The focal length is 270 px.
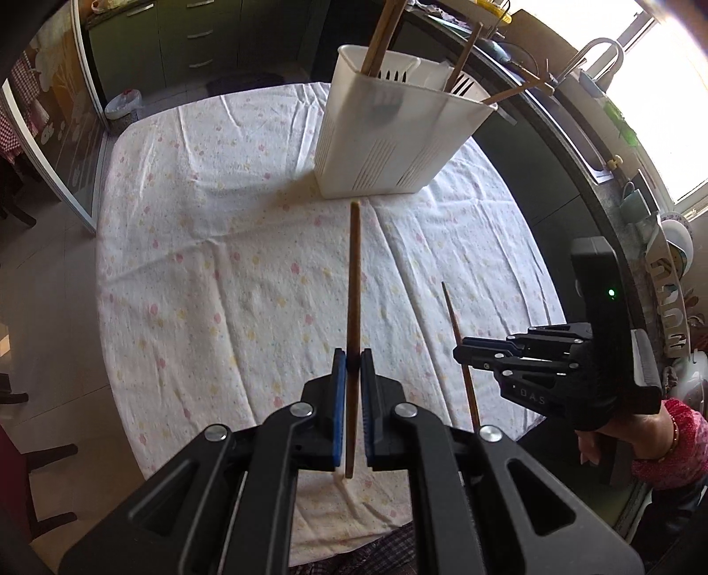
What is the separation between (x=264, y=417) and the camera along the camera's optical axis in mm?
205

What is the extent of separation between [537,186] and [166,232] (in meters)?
0.764

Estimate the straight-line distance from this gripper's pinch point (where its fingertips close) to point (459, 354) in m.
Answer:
0.134

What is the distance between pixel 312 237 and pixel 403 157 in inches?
4.77

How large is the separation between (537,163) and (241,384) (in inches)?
29.52

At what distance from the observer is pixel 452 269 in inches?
11.88

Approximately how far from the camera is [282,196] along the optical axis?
27.1cm

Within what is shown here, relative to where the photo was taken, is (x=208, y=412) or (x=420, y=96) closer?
(x=420, y=96)

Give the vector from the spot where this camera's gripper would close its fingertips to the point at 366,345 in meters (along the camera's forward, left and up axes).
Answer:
(0.118, -0.015, -0.016)

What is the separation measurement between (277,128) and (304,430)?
1.147 ft

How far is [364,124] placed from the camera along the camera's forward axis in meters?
0.182

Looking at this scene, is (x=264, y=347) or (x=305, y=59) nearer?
(x=264, y=347)

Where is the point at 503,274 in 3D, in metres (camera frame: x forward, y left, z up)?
(0.325, -0.205, 0.022)

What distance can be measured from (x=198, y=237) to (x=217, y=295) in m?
0.065

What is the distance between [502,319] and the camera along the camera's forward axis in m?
0.303

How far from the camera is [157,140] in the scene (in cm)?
25.2

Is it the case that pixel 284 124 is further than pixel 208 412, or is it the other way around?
pixel 284 124

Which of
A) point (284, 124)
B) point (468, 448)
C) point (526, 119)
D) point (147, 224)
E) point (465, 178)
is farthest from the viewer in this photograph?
point (526, 119)

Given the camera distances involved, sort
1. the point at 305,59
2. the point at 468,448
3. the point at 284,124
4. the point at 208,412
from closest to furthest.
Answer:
the point at 468,448, the point at 208,412, the point at 284,124, the point at 305,59

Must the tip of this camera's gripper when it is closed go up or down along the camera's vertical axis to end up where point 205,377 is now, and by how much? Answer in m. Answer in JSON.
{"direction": "down", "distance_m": 0.040}

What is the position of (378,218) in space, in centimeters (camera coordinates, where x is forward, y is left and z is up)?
(29.2, -3.0, 8.0)

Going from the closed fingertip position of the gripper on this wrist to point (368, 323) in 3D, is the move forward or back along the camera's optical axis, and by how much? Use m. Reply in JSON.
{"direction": "forward", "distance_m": 0.125}

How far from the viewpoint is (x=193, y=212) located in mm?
239

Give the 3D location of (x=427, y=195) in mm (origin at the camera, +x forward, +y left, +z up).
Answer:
(327, -99, 123)

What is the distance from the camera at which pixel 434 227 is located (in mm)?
312

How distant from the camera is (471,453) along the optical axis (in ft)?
0.210

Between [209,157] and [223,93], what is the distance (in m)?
1.517
